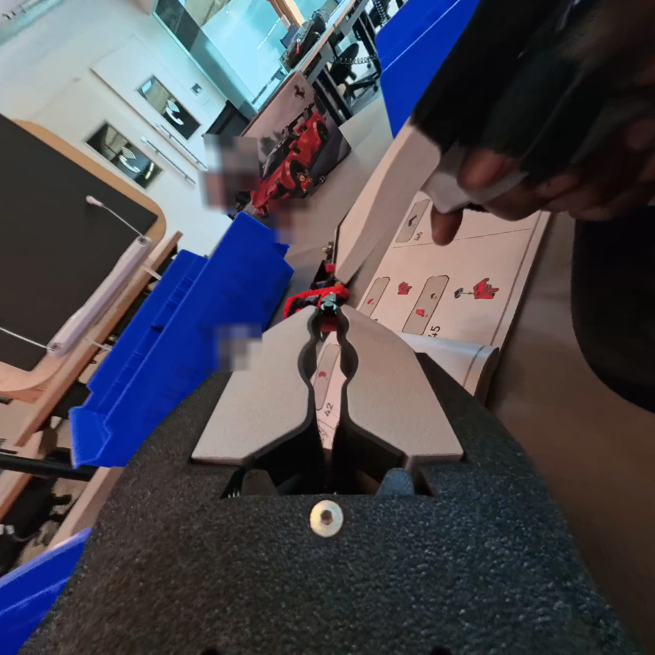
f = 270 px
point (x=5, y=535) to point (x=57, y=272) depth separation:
77.1 cm
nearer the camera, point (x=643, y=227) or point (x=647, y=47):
Point (x=647, y=47)
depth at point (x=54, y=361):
37.8 cm
